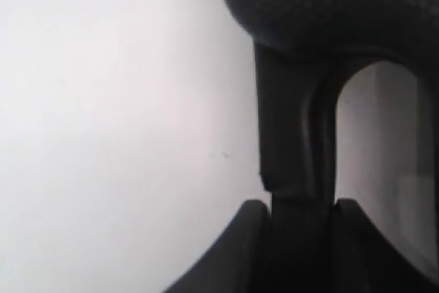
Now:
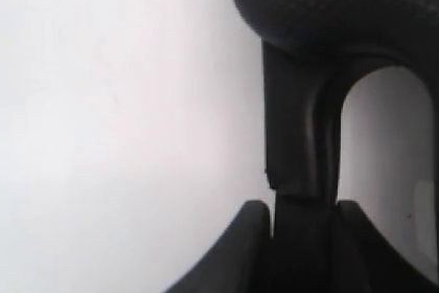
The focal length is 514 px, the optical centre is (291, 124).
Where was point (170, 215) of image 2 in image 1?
[74, 106]
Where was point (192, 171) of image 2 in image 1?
[95, 63]
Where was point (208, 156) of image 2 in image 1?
[110, 48]
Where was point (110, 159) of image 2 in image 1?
[15, 51]
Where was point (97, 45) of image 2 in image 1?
out of view
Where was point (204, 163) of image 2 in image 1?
[106, 55]
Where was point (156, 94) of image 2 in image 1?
out of view
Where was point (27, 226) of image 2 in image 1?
out of view
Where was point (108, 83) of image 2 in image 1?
out of view
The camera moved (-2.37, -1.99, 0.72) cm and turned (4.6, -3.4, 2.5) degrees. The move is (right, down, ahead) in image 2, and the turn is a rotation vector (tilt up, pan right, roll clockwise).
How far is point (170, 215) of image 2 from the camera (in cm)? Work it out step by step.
Same point in image 1: (74, 106)
Lens distortion: small
Without the rotation = (74, 106) rotated by (-4.6, 3.4, -2.5) degrees = (109, 156)
Parallax in x = 109 − 170 = -61 px
Pixels from centre = 109 − 291 = -182 px
Depth = (focal length × move right − pixels from centre × move ahead) ÷ parallax = (514 × (-2.37) − (-182) × 0.72) ÷ (-61) = (-1218.18 − (-131.04)) ÷ (-61) = -1087.14 ÷ (-61) = 17.8 cm
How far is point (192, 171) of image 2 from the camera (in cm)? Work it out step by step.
Same point in image 1: (95, 63)
Lens distortion: small
Without the rotation = (95, 63) rotated by (-4.6, 3.4, -2.5) degrees = (129, 113)
Parallax in x = 129 − 192 = -63 px
Pixels from centre = 129 − 291 = -162 px
Depth = (focal length × move right − pixels from centre × move ahead) ÷ parallax = (514 × (-2.37) − (-162) × 0.72) ÷ (-63) = (-1218.18 − (-116.64)) ÷ (-63) = -1101.54 ÷ (-63) = 17.5 cm
